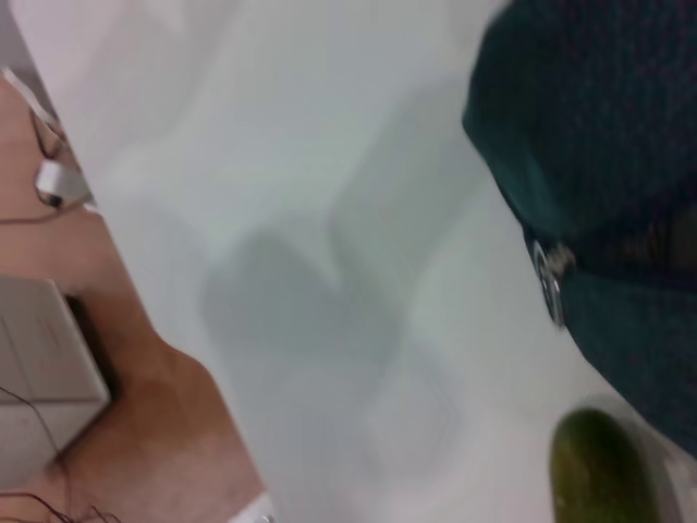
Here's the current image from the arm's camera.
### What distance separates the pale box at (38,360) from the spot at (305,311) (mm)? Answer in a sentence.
From the pale box at (38,360) to the spot at (305,311) it is 1325 millimetres.

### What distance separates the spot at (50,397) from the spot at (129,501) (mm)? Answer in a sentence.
From the spot at (50,397) to the spot at (129,501) it is 353 millimetres.

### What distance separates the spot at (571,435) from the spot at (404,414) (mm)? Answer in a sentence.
From the spot at (571,435) to the spot at (404,414) it is 98 millimetres.

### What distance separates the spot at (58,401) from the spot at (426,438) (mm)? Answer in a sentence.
From the spot at (58,401) to the spot at (426,438) it is 1354 millimetres.

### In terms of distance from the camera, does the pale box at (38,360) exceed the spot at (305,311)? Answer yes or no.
Yes

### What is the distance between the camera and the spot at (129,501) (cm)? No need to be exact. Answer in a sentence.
The spot at (129,501) lies at roughly 164 centimetres from the camera.

